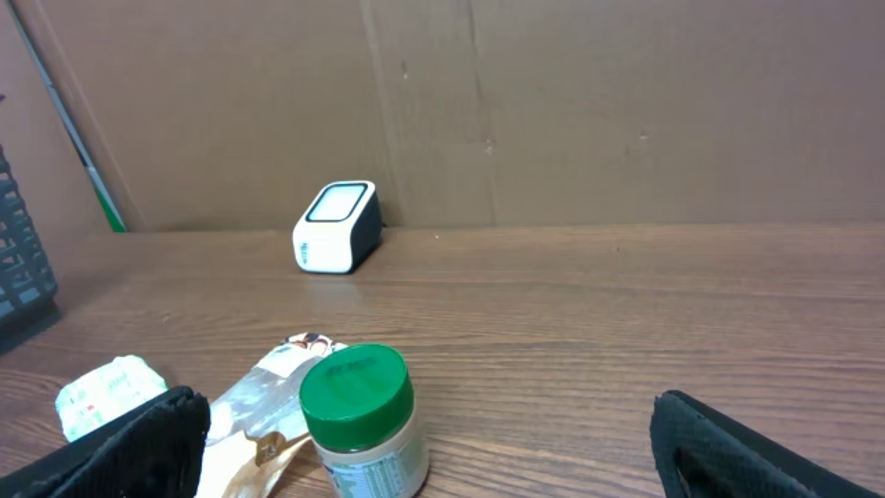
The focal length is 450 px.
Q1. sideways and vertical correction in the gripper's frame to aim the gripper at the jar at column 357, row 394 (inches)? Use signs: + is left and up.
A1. (1.8, -4.4)

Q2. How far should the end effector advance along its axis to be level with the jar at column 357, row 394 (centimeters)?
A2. 12.5

